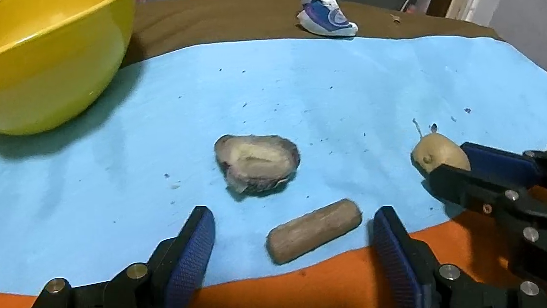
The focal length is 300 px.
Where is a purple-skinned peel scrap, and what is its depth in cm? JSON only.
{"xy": [256, 164], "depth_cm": 12.6}
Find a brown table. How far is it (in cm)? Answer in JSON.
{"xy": [217, 15], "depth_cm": 21.9}
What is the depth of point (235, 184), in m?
0.12
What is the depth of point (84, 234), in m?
0.10
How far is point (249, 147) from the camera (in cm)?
13.1
